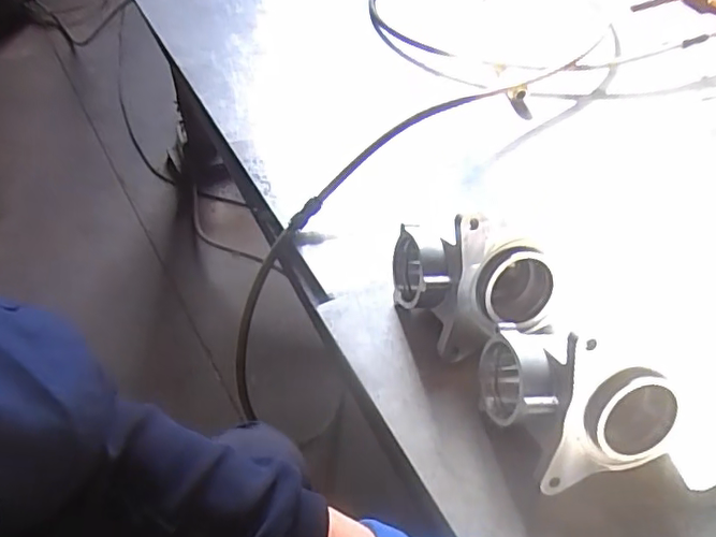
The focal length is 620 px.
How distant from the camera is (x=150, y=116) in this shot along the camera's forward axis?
62.26 inches

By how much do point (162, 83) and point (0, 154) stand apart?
0.56 m

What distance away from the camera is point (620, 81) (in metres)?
0.89

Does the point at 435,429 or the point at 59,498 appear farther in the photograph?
the point at 435,429

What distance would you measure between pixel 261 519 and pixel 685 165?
710 mm

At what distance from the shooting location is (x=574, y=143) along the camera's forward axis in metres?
0.81

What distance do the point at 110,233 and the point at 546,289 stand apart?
1.18m

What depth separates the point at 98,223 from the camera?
4.863ft

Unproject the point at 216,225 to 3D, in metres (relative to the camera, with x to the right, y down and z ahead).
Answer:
(-0.327, -0.100, 1.425)

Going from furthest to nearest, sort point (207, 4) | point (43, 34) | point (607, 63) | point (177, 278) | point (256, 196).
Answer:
point (43, 34) → point (177, 278) → point (207, 4) → point (607, 63) → point (256, 196)

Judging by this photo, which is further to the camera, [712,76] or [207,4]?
[207,4]

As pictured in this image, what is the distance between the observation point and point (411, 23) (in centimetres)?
110.2

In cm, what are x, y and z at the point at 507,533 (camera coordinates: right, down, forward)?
(11.3, 20.2, 47.8)

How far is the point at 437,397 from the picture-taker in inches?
22.13

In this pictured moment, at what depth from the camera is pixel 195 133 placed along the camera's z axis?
4.611ft

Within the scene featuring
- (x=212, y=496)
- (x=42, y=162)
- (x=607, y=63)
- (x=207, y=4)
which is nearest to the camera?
(x=212, y=496)

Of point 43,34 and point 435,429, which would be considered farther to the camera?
point 43,34

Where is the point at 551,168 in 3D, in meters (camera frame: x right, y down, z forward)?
(0.248, -0.129, 0.819)

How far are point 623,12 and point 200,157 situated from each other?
88.2 cm

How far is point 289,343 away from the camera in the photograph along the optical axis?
3.640 feet

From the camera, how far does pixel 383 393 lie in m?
0.56

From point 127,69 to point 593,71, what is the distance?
134.6cm

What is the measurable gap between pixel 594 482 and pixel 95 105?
1.80 m
